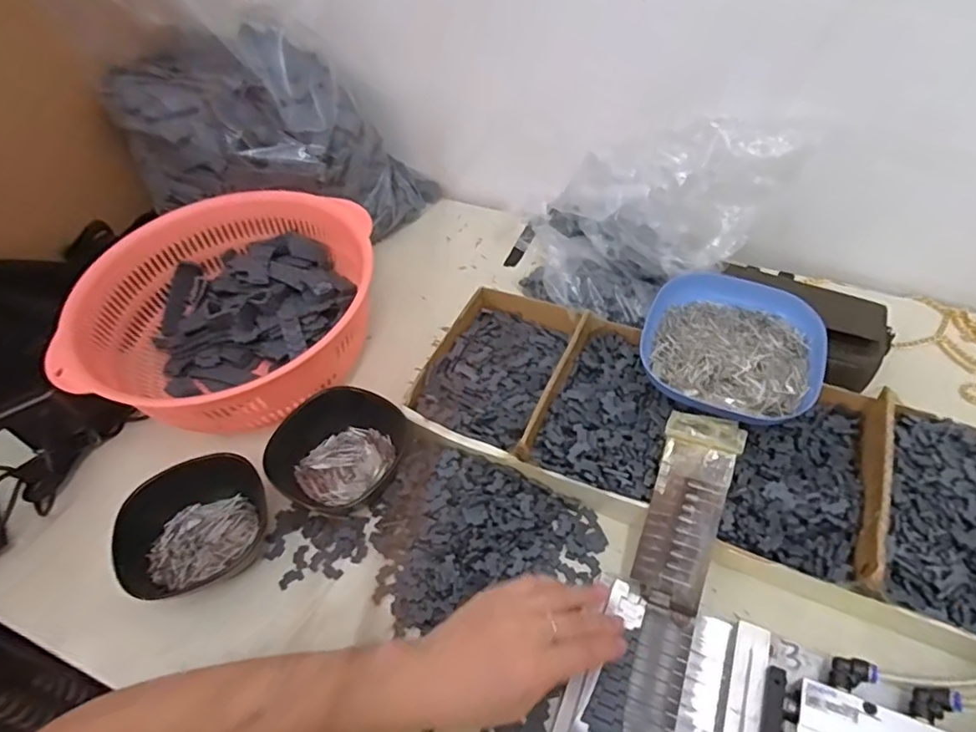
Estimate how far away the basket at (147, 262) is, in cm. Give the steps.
Edge pixels: (58, 317), (369, 315)
Physical span ~ 29.7 cm
Apparent span = sqrt((369 - 58)**2 + (317 - 315)**2) = 311 px
Focal length ~ 580 px
Depth = focal length * physical span / apparent span = 580 * 29.7 / 311 = 55.4 cm
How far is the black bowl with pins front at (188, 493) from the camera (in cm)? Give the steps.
Edge pixels: (114, 525), (267, 525)
Physical span ~ 12.0 cm
Apparent span = 267 - 114 = 153 px
Depth = focal length * physical span / apparent span = 580 * 12.0 / 153 = 45.5 cm
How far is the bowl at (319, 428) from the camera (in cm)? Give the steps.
Edge pixels: (375, 393), (293, 503)
Physical span ~ 11.6 cm
Apparent span = sqrt((375 - 293)**2 + (503 - 393)**2) = 137 px
Depth = focal length * physical span / apparent span = 580 * 11.6 / 137 = 49.1 cm
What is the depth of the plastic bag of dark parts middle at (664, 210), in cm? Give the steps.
Edge pixels: (522, 283), (805, 139)
Physical span ~ 30.7 cm
Apparent span = sqrt((805 - 522)**2 + (283 - 139)**2) = 318 px
Depth = focal length * physical span / apparent span = 580 * 30.7 / 318 = 56.0 cm
